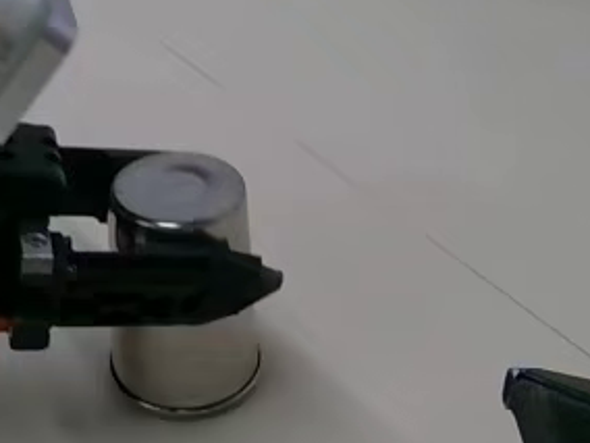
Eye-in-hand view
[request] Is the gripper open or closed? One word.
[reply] Open
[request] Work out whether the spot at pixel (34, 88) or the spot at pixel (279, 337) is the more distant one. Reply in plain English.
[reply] Of the spot at pixel (34, 88) and the spot at pixel (279, 337), the more remote from the camera is the spot at pixel (279, 337).
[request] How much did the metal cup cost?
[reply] Can't tell from the photo.
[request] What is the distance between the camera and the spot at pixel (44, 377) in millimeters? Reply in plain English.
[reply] The z-distance from the camera to the spot at pixel (44, 377) is 308 mm.
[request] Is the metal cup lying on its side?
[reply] No, it's standing upside down.
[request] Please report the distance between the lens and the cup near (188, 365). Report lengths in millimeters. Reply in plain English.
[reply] In camera coordinates, the cup near (188, 365) has a depth of 299 mm.
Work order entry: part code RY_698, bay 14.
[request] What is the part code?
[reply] The part code is RY_698.
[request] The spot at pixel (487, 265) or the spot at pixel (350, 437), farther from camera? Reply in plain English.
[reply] Looking at the spot at pixel (487, 265) and the spot at pixel (350, 437), the one further back is the spot at pixel (487, 265).
